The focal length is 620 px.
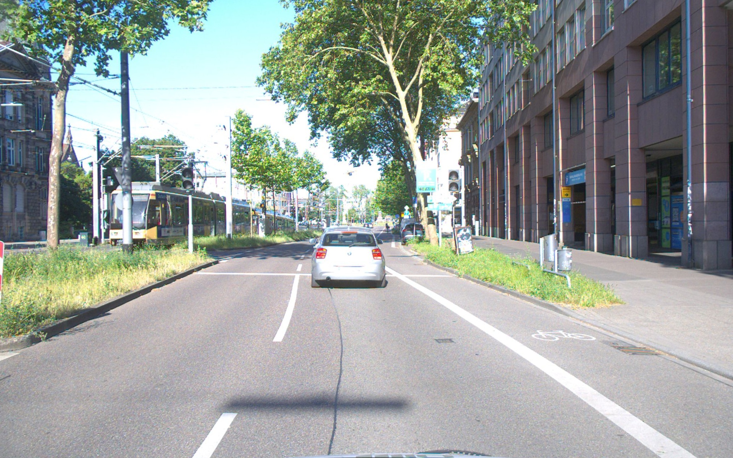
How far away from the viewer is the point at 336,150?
186 feet

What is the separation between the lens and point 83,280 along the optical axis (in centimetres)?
1293

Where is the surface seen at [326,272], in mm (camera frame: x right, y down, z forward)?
(-1015, 995, 13582)

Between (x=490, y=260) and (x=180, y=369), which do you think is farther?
(x=490, y=260)

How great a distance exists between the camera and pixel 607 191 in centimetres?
2554

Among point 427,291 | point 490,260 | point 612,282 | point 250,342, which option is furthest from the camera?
point 490,260

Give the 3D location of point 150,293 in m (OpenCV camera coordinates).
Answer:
(-4.75, 1.39, 13.19)

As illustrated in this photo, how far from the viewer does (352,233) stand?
1391cm

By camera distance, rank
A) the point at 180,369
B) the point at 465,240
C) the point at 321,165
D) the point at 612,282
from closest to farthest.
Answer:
the point at 180,369 < the point at 612,282 < the point at 465,240 < the point at 321,165

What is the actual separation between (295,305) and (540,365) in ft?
19.0

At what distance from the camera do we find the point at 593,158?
87.1 feet

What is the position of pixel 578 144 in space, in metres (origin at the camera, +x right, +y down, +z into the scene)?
(9.94, -3.74, 29.76)

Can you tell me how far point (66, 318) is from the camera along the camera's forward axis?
8944mm

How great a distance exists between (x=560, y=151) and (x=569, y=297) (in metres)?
21.5

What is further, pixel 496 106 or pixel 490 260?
pixel 496 106

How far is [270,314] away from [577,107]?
79.4 feet

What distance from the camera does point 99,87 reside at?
794 inches

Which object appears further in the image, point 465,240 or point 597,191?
point 597,191

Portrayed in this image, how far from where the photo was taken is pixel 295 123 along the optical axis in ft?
103

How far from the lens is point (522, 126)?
135 feet

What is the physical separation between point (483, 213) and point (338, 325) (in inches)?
2086

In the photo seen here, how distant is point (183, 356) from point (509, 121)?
136 ft

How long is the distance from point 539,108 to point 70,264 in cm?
2872
